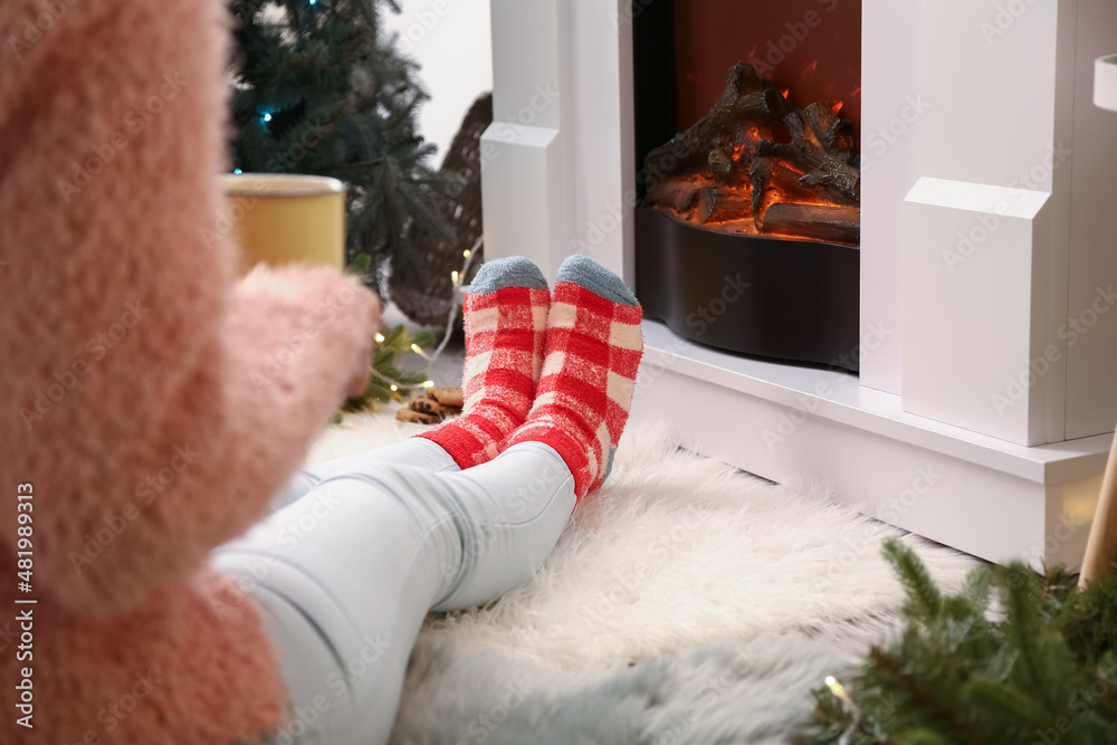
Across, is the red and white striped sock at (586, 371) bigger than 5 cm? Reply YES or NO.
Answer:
YES
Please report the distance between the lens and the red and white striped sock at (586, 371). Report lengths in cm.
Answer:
160.7 cm or so.
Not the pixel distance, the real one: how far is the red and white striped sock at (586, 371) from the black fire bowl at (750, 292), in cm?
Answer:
Just about 23.6 cm.
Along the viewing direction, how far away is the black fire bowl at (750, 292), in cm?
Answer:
The camera is 174.4 cm from the black fire bowl at (750, 292).
